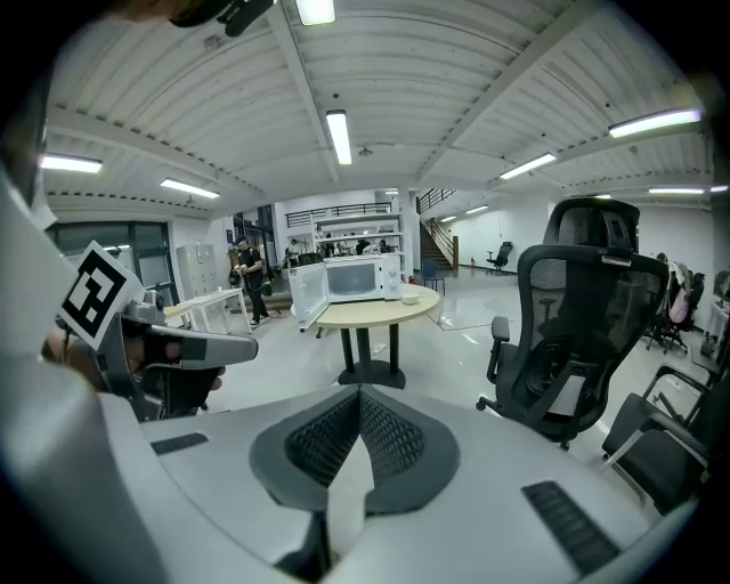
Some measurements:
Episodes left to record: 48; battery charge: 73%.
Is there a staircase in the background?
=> Yes, there is.
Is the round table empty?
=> No, it isn't.
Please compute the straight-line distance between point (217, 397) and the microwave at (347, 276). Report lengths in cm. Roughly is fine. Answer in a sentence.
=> In the real scene, point (217, 397) and the microwave at (347, 276) are separated by 166 cm, point to point.
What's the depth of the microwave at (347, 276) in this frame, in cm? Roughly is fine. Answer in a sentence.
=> The camera's distance to the microwave at (347, 276) comes out to 105 cm.
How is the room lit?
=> By bright ceiling lights.
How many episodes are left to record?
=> 48 episodes.
